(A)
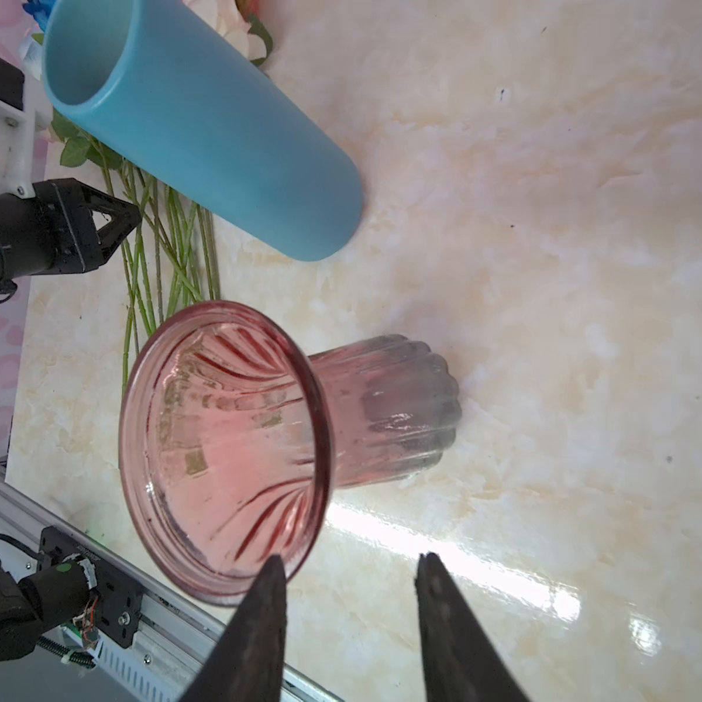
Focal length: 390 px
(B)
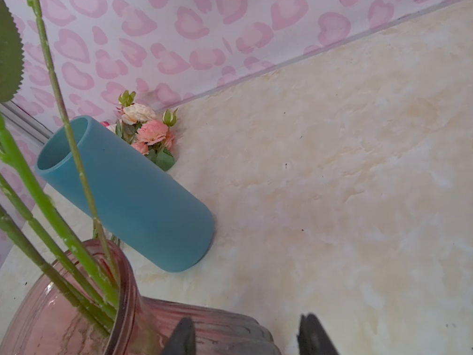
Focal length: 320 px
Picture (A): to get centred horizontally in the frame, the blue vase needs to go right.
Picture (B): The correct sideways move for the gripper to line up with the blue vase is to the left.
